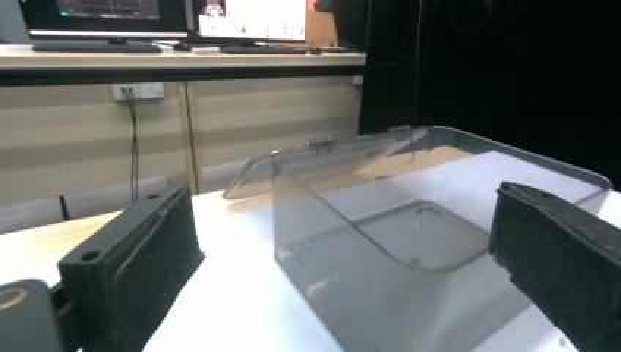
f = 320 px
Which has more distance from the camera: the spot at pixel <586, 143> or the spot at pixel <198, 192>? Tell me briefly.
=> The spot at pixel <198, 192> sits farther back.
Say which is more distant from the camera: the spot at pixel <308, 148> or the spot at pixel <372, 209>. Tell me briefly.
=> The spot at pixel <372, 209> is the more distant one.
What depth does the camera see the spot at pixel <141, 213> at (mm)? Roughly is fine. Tell me briefly.
=> 74 mm.
Range to the spot at pixel <421, 112> (mm)? Roughly is fine. Tell me briefly.
=> It's 1491 mm away.
Give the depth of the spot at pixel <214, 276> relative to the camera. [mm] Roughly is fine. Tell me briefly.
=> Roughly 266 mm.
